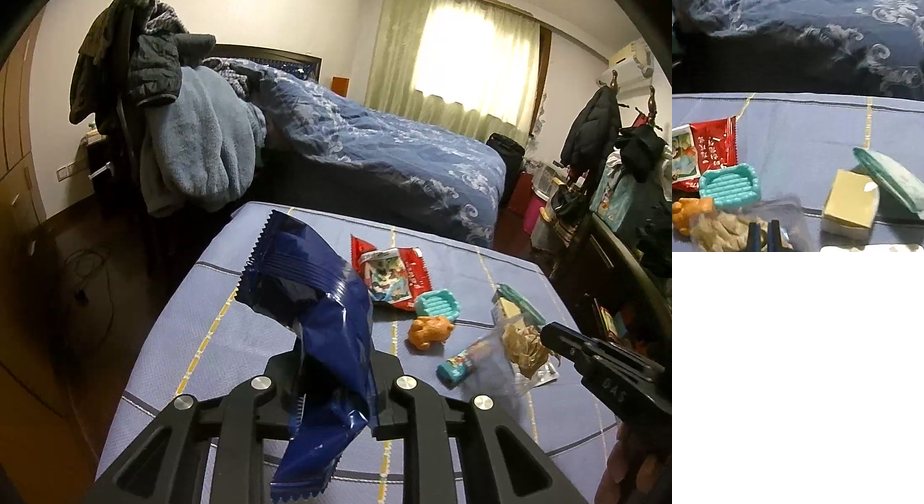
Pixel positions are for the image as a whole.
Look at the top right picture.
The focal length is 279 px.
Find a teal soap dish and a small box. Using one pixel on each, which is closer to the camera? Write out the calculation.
Teal soap dish: pixel (730, 187), depth ~ 24.2 cm
Small box: pixel (850, 205), depth ~ 19.6 cm
Comparison: 19.6 < 24.2
Closer to the camera: small box
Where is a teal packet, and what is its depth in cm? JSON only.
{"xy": [895, 182], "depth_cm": 19.5}
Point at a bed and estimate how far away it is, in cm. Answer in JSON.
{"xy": [809, 8], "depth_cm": 49.2}
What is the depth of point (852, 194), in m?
0.204
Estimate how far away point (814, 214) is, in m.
0.221
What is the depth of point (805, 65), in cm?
48.2
